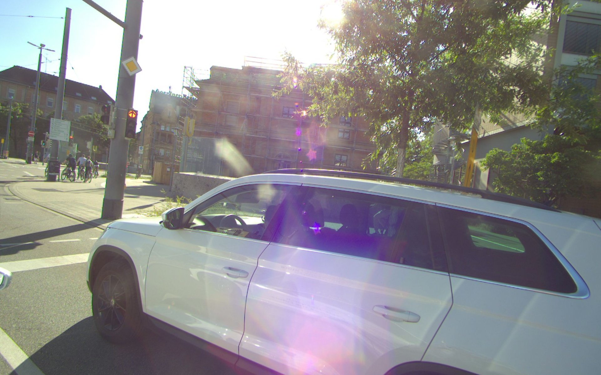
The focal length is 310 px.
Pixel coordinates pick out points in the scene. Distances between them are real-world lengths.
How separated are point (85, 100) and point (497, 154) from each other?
289 feet

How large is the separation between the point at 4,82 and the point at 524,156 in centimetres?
9225

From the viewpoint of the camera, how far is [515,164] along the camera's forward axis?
20.2m

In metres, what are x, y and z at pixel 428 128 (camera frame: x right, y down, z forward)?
(2.02, -1.03, 4.93)

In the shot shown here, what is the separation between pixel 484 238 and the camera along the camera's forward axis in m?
1.52

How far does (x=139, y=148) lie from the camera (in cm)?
3929

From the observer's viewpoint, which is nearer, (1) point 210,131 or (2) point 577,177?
(2) point 577,177

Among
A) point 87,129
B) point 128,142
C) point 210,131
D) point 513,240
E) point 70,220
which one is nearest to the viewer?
point 513,240

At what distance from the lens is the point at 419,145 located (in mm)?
5353

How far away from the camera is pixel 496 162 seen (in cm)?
2026

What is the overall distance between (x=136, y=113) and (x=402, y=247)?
870cm

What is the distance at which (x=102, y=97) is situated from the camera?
262ft

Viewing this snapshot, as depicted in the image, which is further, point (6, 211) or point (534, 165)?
point (534, 165)

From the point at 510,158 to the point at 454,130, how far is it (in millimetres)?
19437

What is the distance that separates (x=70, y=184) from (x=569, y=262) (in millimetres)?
22983

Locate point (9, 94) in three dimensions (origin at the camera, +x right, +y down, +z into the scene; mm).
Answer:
(-66325, -22111, 70157)

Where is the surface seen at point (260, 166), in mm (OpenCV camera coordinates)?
(-4349, -2983, 32625)

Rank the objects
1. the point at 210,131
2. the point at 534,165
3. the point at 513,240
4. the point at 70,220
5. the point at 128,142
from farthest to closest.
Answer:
the point at 210,131 → the point at 534,165 → the point at 128,142 → the point at 70,220 → the point at 513,240

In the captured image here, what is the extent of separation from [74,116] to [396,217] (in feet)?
307

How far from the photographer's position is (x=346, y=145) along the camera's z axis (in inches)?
1303

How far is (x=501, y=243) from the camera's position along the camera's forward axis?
1550 mm

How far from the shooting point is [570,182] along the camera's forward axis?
16.7 metres

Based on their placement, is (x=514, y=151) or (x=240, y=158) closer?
(x=514, y=151)
